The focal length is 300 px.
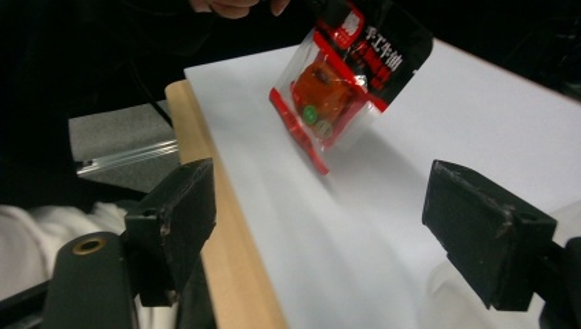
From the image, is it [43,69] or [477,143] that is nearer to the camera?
[43,69]

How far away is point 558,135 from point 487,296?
437 mm

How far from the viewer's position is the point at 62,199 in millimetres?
377

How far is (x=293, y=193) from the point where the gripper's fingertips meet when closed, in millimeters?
221

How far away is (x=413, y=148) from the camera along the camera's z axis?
0.376 meters

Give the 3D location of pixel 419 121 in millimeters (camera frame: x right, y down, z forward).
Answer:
(183, -60, 419)

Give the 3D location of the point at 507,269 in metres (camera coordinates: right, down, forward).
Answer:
(0.049, 0.024, 0.066)

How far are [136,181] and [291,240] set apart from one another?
114.4 cm

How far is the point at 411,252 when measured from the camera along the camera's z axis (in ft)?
0.889

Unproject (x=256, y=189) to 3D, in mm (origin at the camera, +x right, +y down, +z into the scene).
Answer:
(-38, 29, 340)

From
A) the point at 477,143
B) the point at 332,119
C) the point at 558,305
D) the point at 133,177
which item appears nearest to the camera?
the point at 558,305

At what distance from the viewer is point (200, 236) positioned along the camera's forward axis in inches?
3.40

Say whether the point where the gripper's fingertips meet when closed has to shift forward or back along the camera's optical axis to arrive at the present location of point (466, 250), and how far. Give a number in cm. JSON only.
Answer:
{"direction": "back", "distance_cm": 3.4}

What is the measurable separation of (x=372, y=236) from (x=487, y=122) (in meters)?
0.262

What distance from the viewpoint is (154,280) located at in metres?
0.069

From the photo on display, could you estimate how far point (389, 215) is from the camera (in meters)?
0.303

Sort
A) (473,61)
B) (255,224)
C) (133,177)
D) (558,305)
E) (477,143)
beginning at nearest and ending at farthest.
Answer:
1. (558,305)
2. (255,224)
3. (477,143)
4. (473,61)
5. (133,177)

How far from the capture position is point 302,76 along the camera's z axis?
28.9cm

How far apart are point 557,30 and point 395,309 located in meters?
1.782

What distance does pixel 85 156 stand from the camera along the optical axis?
1361 mm

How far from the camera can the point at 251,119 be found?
0.441m

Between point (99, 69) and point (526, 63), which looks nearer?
point (99, 69)

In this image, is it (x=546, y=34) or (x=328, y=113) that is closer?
(x=328, y=113)

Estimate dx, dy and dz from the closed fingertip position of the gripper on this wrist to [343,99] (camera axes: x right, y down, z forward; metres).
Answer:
(0.037, -0.062, 0.144)

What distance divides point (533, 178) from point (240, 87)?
16.82 inches

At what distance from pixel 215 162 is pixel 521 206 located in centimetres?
36.8

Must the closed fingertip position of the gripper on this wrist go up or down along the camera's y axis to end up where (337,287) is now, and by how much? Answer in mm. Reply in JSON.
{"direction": "down", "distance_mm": 98}
